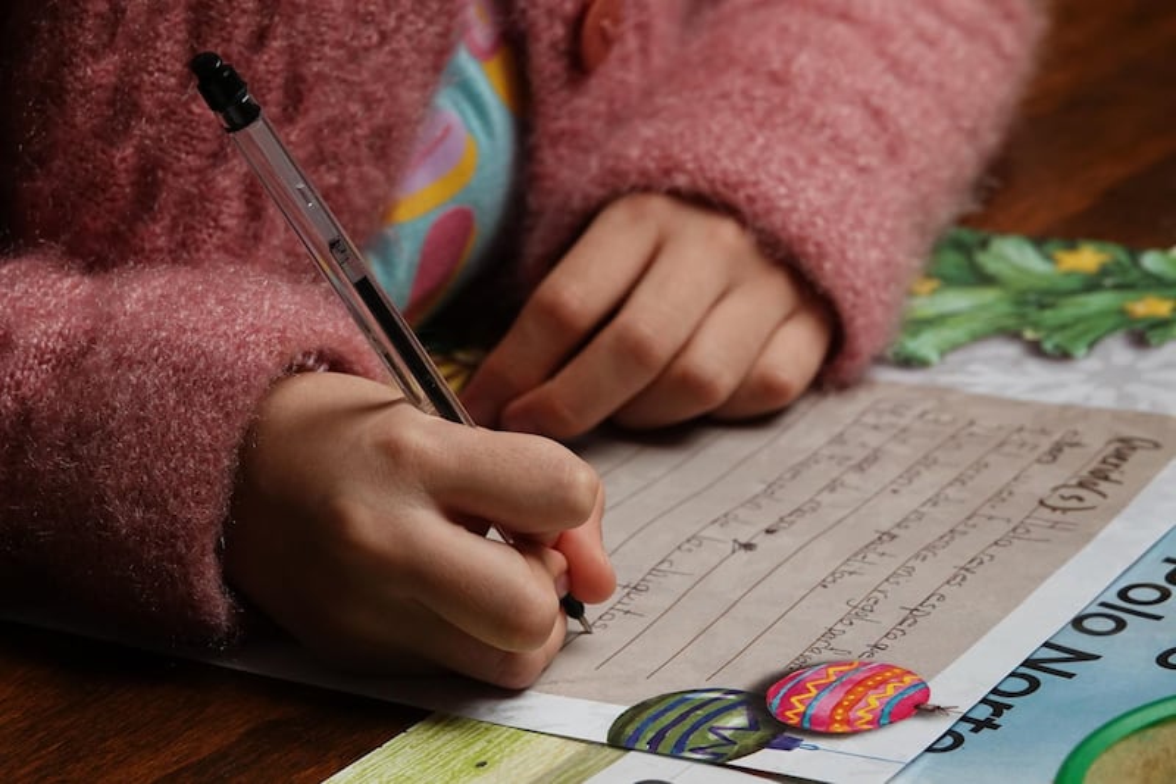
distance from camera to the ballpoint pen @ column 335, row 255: 18.7 inches
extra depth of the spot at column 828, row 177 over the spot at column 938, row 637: 5.0 inches
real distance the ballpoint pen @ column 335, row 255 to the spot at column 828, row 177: 6.9 inches
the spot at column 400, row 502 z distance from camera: 18.5 inches
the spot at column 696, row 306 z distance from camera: 22.9 inches
